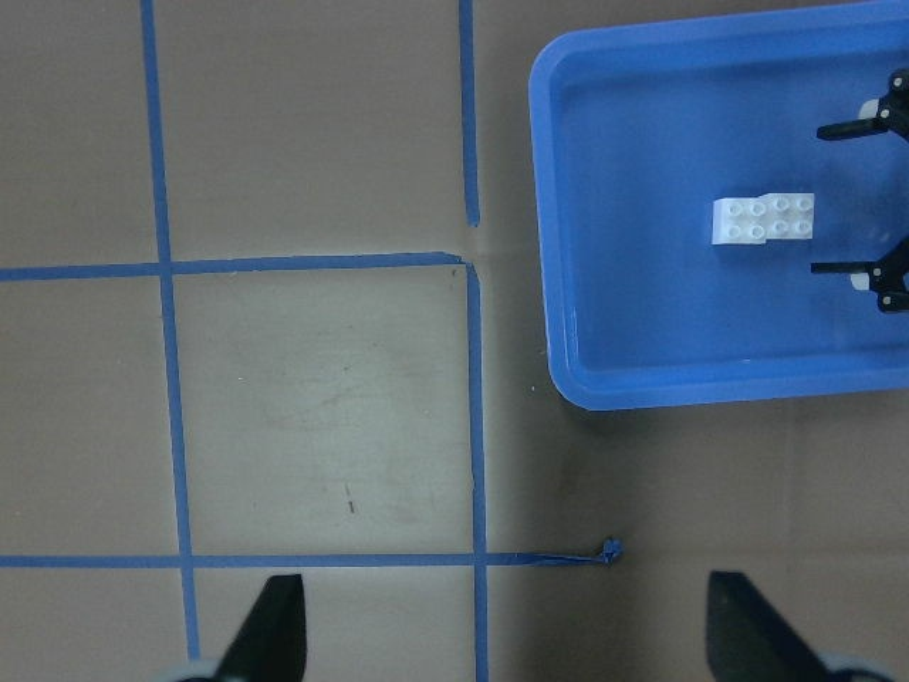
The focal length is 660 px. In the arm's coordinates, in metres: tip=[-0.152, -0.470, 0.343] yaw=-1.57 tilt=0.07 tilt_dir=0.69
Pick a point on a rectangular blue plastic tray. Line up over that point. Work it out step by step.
Rectangular blue plastic tray: at (661, 120)
Spot straight below the gripper: (497, 389)
Error right in the image ≈ 0.122 m
Error up in the image ≈ 0.199 m
Image right, in the arm's axes = (cos(yaw), sin(yaw)) = (cos(-1.57), sin(-1.57)) = (0.001, -1.000)
Image up, in the arm's axes = (-sin(yaw), cos(yaw)) = (1.000, 0.001)
Move = error right × image right + error up × image up = 0.122 × (0.001, -1.000) + 0.199 × (1.000, 0.001) = (0.199, -0.122) m
Target = tip + move = (-0.152, -0.470) + (0.199, -0.122) = (0.047, -0.592) m
Distance to move = √(0.199² + (-0.122)²) = 0.233 m
Already lined up (within 0.02 m)? 0.233 ≥ 0.02, so no
